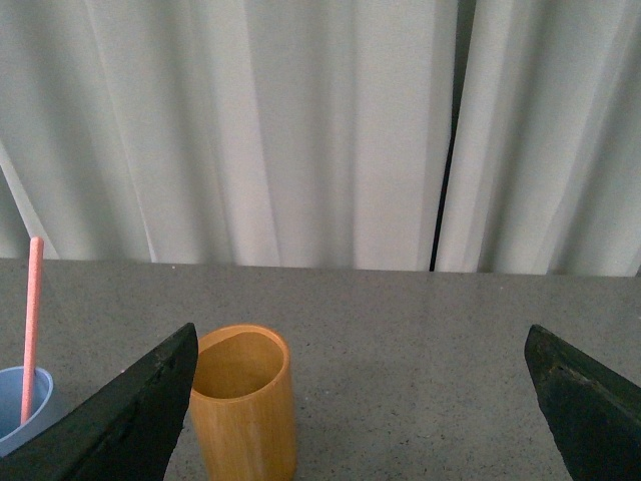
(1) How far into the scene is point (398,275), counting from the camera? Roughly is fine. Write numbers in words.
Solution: Sixty-three centimetres.
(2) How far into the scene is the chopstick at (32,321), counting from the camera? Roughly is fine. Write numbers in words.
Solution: Thirty-one centimetres.
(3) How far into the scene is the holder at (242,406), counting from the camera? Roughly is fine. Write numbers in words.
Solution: Twenty-six centimetres.
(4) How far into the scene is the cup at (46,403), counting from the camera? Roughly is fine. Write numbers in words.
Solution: Thirty centimetres.
